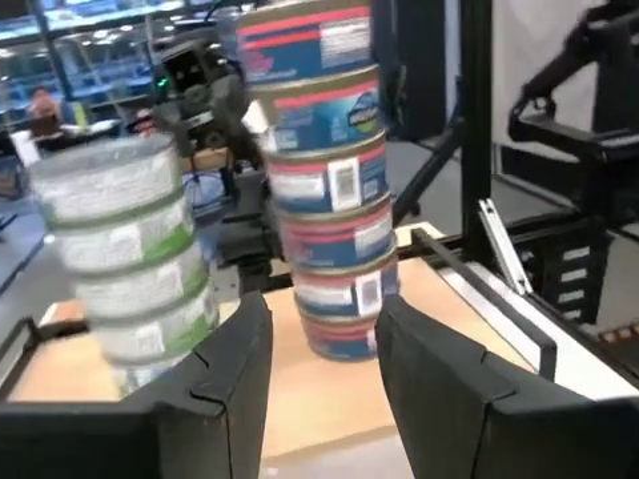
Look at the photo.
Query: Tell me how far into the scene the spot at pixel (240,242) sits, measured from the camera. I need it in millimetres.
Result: 618mm
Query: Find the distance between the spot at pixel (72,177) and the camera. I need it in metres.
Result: 0.209m
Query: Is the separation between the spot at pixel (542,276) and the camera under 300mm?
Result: no
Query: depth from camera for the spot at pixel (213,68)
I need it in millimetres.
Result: 493mm
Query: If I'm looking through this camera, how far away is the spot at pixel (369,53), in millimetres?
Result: 254mm
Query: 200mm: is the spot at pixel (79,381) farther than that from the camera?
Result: yes
